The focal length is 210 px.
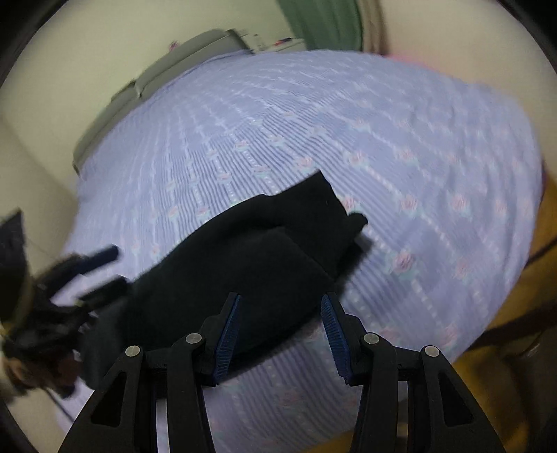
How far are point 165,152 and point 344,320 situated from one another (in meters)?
0.603

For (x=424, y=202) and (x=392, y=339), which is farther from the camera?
(x=424, y=202)

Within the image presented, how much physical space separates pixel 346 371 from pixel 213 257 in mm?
158

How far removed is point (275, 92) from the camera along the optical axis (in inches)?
17.03

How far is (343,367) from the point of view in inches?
2.79

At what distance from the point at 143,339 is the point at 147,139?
89.0 centimetres

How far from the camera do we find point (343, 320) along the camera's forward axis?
0.088m

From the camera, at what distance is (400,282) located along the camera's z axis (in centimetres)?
17.2

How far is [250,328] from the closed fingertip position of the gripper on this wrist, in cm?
6.7

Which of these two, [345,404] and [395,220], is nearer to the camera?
[345,404]

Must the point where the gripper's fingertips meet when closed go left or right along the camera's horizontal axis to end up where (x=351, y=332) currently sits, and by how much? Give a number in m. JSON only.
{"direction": "right", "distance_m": 0.028}

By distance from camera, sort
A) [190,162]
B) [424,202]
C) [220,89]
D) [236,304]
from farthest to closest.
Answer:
[220,89] > [190,162] > [424,202] > [236,304]

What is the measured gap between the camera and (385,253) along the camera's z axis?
0.186 m

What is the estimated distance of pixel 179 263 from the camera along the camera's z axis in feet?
0.652

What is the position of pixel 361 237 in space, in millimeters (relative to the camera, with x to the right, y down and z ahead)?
(80, -2, 202)

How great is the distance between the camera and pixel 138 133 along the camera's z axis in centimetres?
93.8

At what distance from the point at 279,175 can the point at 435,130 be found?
0.817 ft

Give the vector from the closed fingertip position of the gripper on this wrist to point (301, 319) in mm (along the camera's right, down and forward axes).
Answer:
(18, 38, 61)

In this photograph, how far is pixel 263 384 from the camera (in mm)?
172

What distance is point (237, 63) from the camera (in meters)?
1.005

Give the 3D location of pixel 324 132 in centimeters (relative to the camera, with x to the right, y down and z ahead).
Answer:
(6.4, -15.9, 28.9)

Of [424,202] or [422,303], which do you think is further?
[424,202]

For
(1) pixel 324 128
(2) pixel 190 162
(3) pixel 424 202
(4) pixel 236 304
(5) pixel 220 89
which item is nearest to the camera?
(4) pixel 236 304

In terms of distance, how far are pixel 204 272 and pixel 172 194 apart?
24.1cm

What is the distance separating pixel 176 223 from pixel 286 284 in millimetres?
226

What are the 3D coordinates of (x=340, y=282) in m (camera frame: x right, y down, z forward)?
(0.055, 0.040, 0.192)

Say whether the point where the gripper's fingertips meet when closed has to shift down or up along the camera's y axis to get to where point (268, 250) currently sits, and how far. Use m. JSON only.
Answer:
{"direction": "up", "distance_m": 0.027}
